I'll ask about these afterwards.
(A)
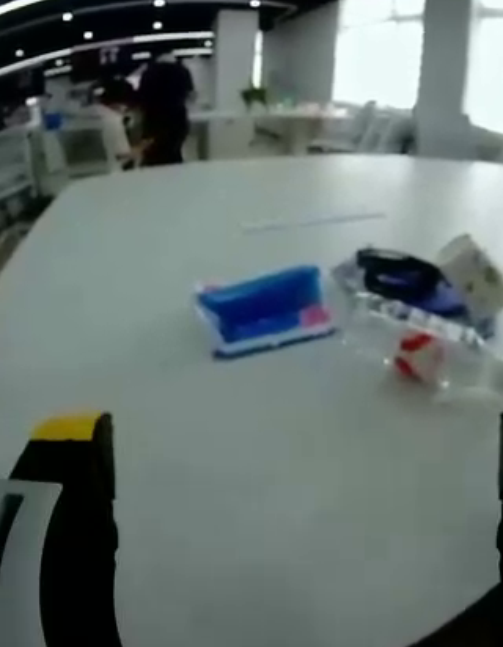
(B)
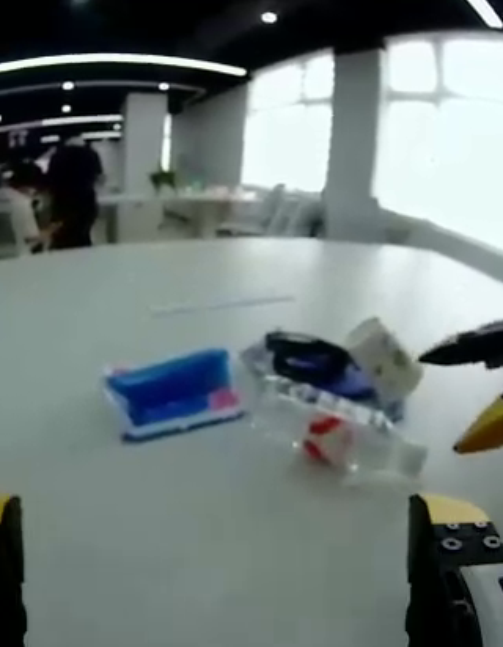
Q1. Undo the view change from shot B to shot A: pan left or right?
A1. right

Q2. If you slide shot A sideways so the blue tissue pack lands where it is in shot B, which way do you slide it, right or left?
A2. left

